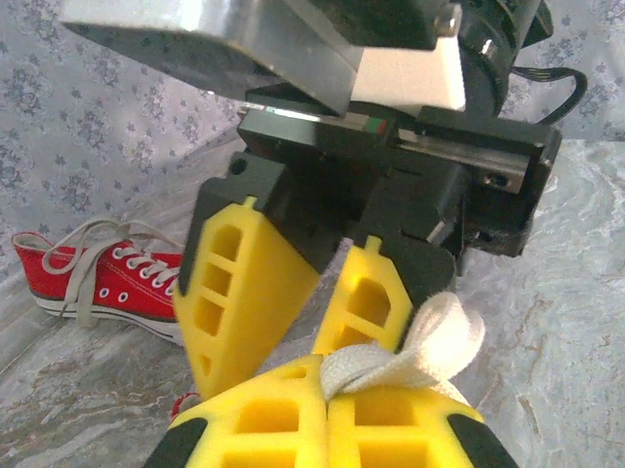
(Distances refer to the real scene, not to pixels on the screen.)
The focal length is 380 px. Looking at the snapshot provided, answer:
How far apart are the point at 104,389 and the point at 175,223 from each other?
0.230 m

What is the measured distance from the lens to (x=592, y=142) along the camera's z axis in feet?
1.751

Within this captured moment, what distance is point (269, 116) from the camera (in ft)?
0.394

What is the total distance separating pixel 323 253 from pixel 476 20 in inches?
3.80

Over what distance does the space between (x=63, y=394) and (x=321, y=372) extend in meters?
0.294

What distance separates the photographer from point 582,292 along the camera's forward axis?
310 millimetres

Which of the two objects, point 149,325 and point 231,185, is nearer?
point 231,185

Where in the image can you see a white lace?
[439, 336]

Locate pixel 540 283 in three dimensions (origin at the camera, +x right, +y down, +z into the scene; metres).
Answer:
(0.191, 0.042, 0.325)

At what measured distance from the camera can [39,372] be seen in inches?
11.85

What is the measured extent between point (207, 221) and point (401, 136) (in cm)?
6.3

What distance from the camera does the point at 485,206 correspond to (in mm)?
110

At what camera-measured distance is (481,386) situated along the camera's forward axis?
25.3 centimetres

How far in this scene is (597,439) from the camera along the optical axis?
219 mm

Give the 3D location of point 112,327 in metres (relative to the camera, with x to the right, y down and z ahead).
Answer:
(-0.180, 0.082, 0.335)

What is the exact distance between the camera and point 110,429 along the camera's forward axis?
0.255m

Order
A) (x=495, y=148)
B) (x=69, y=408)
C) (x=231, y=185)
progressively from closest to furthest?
(x=495, y=148), (x=231, y=185), (x=69, y=408)

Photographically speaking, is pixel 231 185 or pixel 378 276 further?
pixel 231 185
